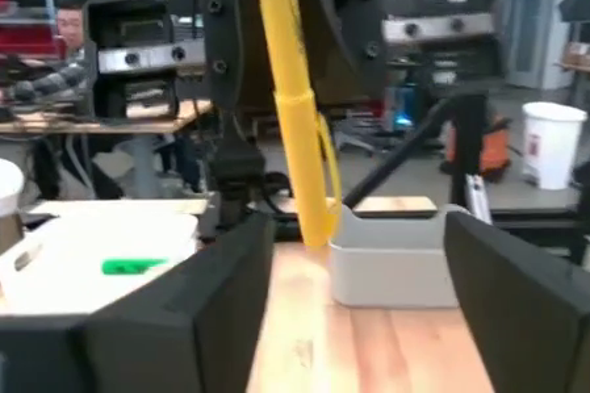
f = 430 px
the yellow marker horizontal side vs hand	left
EE-frame vertical error the yellow marker (inches)	0.8 up
depth at the yellow marker (inches)	5.3
